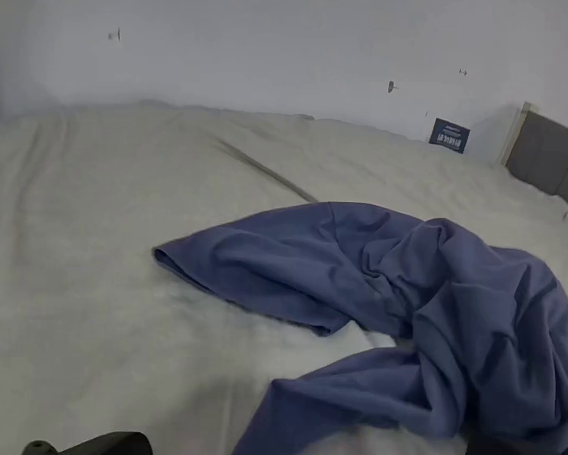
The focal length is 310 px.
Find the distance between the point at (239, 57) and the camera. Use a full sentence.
The estimated depth of the point at (239, 57) from the camera is 93.7 centimeters.
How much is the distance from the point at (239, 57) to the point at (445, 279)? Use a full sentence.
The straight-line distance between the point at (239, 57) and the point at (445, 279) is 99.6 centimeters.
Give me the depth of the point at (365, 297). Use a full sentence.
Along the camera's viewing axis, the point at (365, 297) is 23.6 centimeters out.
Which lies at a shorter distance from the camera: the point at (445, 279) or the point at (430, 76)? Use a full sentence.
Between the point at (445, 279) and the point at (430, 76), the one more in the foreground is the point at (445, 279).
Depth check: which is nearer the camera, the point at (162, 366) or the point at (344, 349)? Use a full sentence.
Weighing the point at (162, 366) against the point at (344, 349) for camera distance, the nearer is the point at (162, 366).
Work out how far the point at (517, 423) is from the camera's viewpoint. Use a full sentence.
The point at (517, 423) appears at a camera distance of 11.2 centimeters.
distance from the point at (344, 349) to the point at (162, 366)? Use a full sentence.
The segment joining the point at (344, 349) and the point at (162, 366) has a length of 13.1 centimeters.
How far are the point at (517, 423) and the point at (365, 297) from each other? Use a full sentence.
A string stretched from the point at (517, 423) to the point at (365, 297) would measure 14.9 centimeters.
